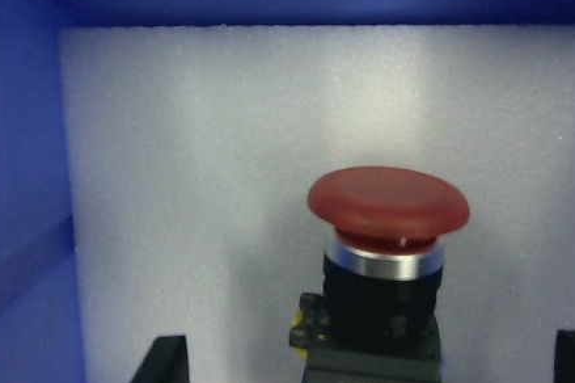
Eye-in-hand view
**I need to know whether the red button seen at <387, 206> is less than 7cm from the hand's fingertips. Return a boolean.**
True

